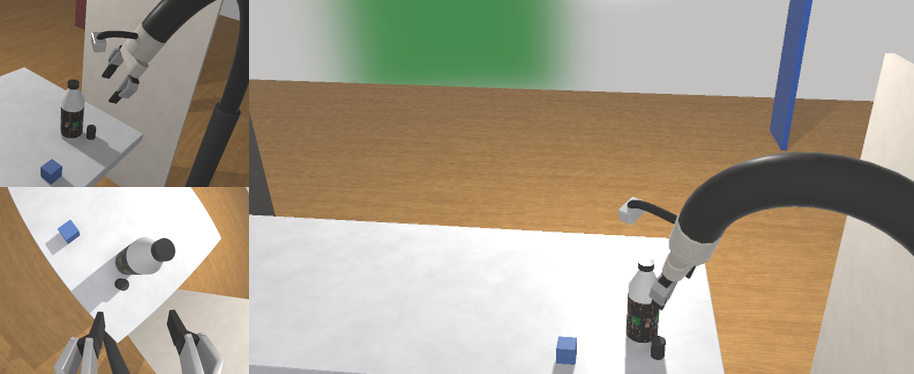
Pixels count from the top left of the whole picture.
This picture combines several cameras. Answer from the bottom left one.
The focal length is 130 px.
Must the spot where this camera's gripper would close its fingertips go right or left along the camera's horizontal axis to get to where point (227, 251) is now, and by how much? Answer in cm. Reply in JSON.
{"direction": "right", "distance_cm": 151.2}

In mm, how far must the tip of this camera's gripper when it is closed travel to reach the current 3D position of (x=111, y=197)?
321

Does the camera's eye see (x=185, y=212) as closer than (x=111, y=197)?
No

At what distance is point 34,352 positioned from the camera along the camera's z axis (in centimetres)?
94.0

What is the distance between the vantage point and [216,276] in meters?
1.46

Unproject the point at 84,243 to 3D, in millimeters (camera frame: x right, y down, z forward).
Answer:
(-97, -88, 305)

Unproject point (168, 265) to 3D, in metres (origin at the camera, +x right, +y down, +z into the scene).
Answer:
(0.127, -0.044, 0.366)

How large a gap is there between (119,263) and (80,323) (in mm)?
952

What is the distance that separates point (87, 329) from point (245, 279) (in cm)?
266.4

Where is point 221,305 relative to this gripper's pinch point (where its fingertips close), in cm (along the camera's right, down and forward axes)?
(52.4, 9.3, 44.7)

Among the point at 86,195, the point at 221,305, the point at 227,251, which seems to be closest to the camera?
the point at 86,195

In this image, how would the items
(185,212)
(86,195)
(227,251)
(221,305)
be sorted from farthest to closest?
1. (227,251)
2. (221,305)
3. (185,212)
4. (86,195)

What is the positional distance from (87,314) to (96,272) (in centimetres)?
85.0

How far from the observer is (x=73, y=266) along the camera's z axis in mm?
301

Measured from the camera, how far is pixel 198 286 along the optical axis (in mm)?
1374

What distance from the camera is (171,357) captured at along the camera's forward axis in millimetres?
557

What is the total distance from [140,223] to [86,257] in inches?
6.69

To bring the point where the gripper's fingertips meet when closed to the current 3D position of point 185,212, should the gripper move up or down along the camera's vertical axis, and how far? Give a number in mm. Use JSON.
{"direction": "up", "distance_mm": 278}

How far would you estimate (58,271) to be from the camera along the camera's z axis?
0.956ft

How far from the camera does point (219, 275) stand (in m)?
1.48

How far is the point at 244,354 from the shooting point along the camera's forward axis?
11.75 inches

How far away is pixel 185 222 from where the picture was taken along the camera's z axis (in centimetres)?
38.0

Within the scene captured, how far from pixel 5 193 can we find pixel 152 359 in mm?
1950

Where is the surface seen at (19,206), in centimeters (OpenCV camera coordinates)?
(-29.5, -20.6, 24.8)

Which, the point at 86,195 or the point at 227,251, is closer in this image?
the point at 86,195

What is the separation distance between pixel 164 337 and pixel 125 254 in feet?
2.20
